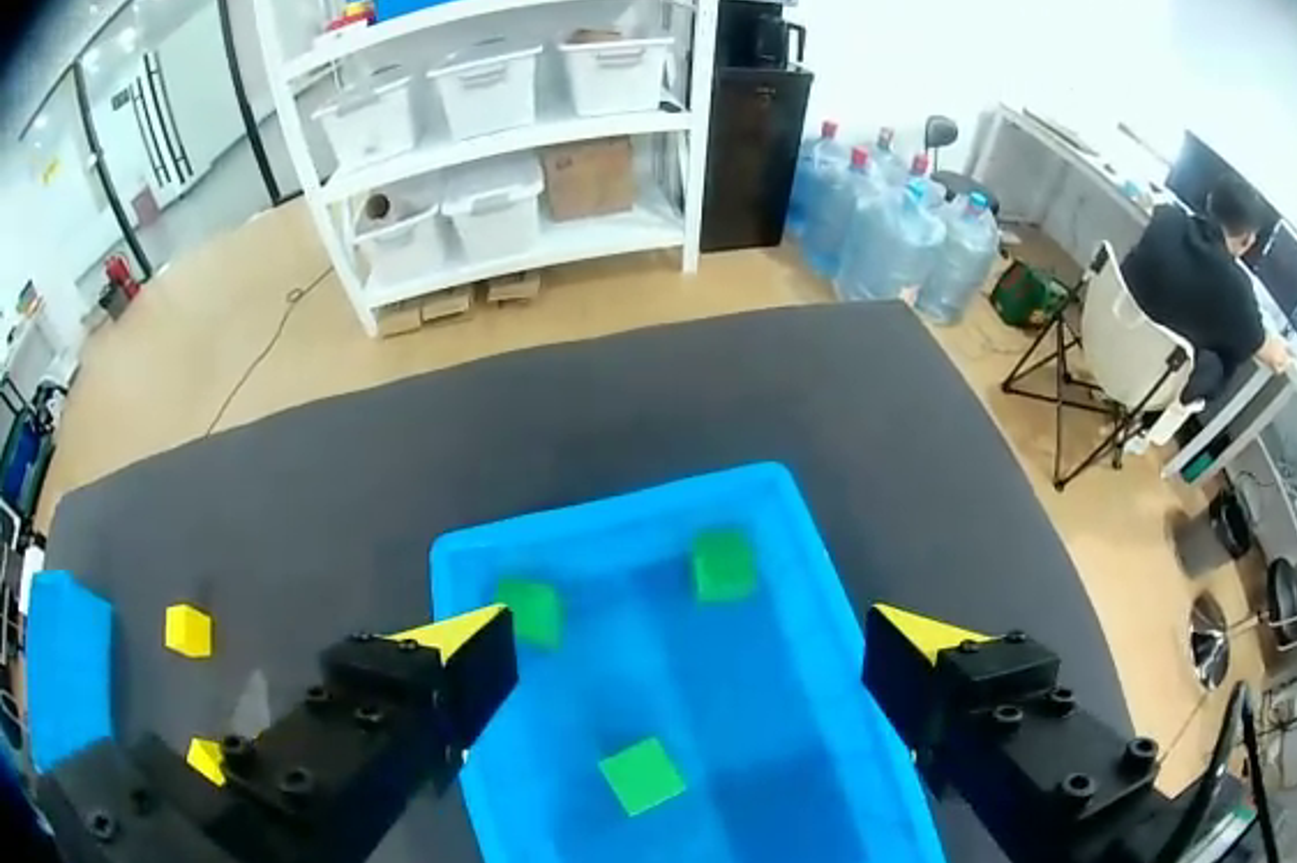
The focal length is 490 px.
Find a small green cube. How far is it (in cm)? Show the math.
Pixel: (725, 575)
Edge pixels: (724, 529), (724, 601)
Size in pixels = 601 - 529 = 72 px
Real size: about 3.7 cm
Depth = focal length * real size / size in pixels = 490 * 3.7 / 72 = 25.2 cm
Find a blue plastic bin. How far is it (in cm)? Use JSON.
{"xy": [792, 852], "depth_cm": 18.0}
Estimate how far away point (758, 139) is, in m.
1.31
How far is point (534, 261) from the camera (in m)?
1.36
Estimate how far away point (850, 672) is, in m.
0.18
